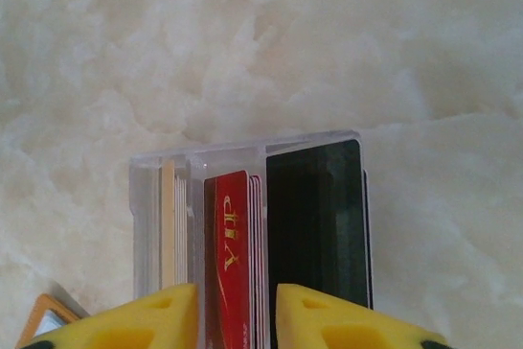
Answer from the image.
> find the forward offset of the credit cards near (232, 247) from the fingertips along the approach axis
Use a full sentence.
Along the tool axis, the credit cards near (232, 247) sits beyond the tool tip by 4.3 cm.
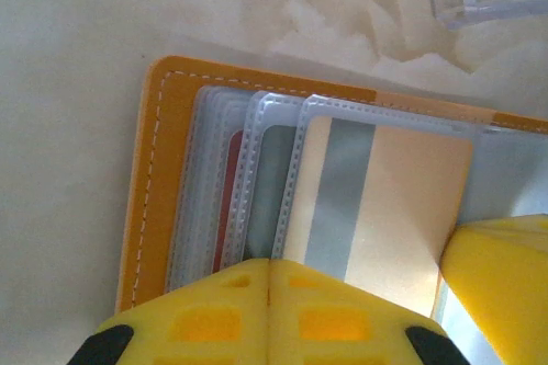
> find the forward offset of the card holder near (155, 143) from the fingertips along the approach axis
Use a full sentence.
Along the tool axis, the card holder near (155, 143) sits beyond the tool tip by 0.8 cm.
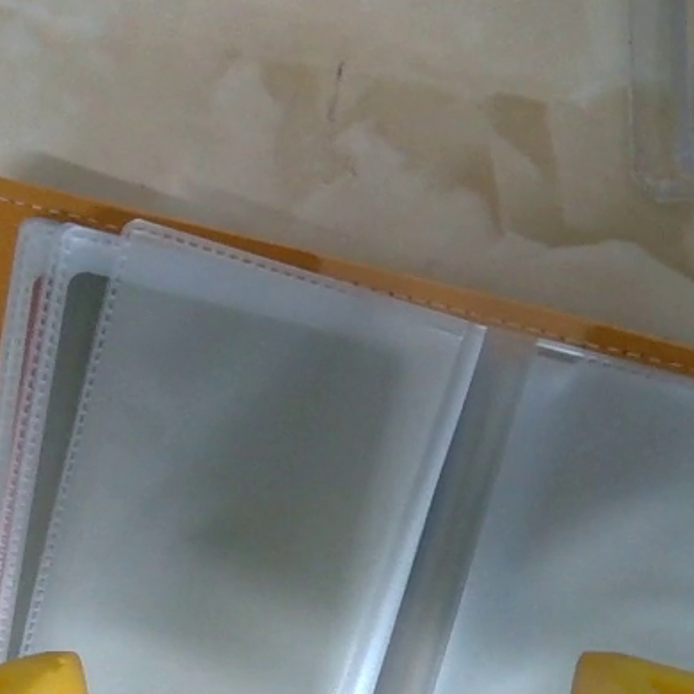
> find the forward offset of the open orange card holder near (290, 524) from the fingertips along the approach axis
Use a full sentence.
Along the tool axis, the open orange card holder near (290, 524) sits beyond the tool tip by 2.6 cm.
